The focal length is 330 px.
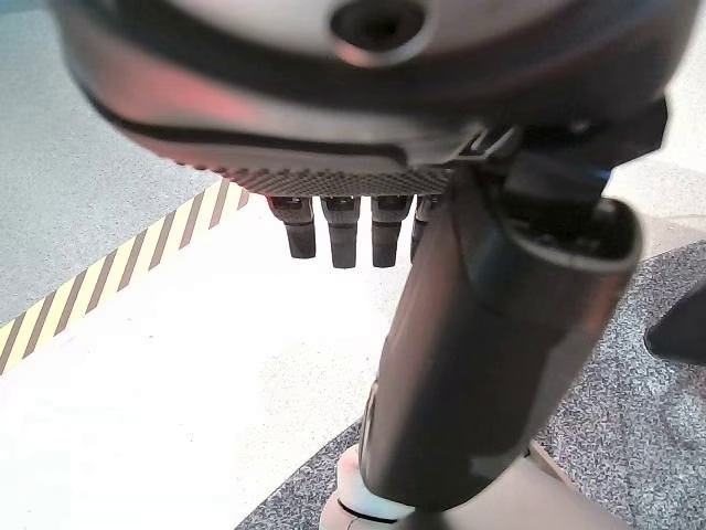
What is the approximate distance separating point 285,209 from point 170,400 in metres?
0.519

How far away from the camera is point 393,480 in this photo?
0.084 metres

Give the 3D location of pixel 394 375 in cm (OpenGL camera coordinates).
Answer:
(0.6, -2.1, -7.4)

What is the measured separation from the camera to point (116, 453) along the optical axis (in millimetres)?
493

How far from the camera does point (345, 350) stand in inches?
20.35

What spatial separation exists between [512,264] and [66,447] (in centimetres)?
69.9

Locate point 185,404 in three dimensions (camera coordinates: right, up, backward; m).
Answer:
(-0.275, -0.189, -0.512)

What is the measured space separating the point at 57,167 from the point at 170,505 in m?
0.678

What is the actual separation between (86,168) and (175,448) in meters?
0.576

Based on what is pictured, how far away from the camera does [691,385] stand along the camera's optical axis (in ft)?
1.482

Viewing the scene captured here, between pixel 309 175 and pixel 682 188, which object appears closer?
pixel 309 175

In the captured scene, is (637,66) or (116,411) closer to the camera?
(637,66)

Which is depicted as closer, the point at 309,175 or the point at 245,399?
the point at 309,175

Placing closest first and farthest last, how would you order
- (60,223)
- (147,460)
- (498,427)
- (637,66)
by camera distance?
(637,66) < (498,427) < (147,460) < (60,223)

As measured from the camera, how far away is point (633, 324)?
0.483 m

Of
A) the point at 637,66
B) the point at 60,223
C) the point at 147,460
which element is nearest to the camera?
the point at 637,66

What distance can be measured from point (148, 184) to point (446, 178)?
0.742 meters

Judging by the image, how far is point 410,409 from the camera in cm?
7.0

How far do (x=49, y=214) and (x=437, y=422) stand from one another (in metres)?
0.868

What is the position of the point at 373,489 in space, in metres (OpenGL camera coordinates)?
(0.002, -0.059, -0.094)

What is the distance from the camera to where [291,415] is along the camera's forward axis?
0.495m

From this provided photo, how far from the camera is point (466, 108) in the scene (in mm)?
50

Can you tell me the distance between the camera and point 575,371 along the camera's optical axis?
65 millimetres
